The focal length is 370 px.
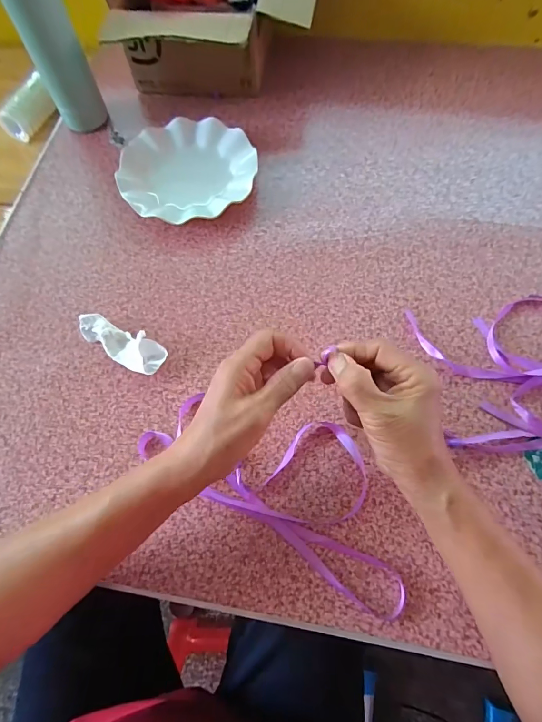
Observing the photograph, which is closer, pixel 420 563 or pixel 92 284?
pixel 420 563

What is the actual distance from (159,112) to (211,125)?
0.112 metres

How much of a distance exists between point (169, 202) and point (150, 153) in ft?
0.293

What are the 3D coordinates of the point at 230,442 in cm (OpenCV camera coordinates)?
(-3.0, 6.0, 26.5)

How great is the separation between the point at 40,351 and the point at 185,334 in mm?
166

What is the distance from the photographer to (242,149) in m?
0.521

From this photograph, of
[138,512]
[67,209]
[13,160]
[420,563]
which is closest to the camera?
[138,512]

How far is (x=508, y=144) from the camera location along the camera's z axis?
0.544m

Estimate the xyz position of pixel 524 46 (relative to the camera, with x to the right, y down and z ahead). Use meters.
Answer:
(0.392, -0.485, 0.623)

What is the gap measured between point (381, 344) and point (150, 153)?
437 millimetres

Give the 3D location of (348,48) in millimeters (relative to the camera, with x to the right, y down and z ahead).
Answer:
(123, -501, 637)

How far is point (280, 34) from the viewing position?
2.086ft

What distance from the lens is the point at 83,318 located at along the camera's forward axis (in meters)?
0.412

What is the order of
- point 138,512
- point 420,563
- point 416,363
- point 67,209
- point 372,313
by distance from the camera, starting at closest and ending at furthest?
point 138,512 → point 416,363 → point 420,563 → point 372,313 → point 67,209

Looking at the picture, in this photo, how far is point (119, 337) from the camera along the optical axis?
409 millimetres

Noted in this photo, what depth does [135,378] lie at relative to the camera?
0.406m

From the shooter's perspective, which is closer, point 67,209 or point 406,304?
point 406,304

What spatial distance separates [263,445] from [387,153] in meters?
0.440

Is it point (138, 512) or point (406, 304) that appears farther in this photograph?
point (406, 304)

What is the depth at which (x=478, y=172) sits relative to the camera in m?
0.526

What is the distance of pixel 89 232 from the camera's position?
0.490 m

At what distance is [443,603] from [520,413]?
0.192 m

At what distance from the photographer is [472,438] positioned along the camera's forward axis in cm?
37.0
